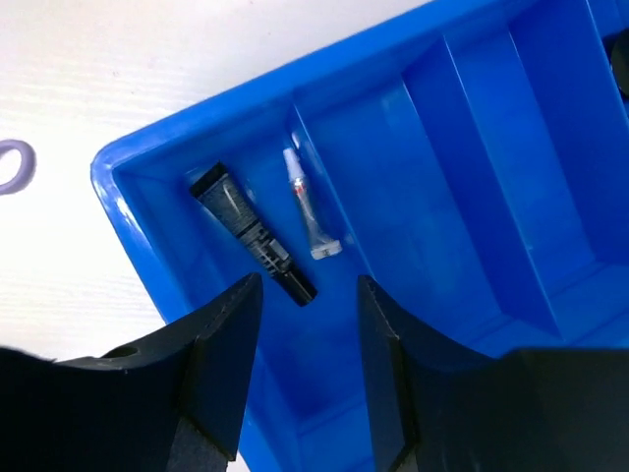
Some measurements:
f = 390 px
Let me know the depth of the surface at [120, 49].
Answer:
22.3 centimetres
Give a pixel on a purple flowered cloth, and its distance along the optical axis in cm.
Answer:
not visible
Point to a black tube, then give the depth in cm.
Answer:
[246, 226], 23.1 centimetres
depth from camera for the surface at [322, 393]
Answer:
25.9 centimetres
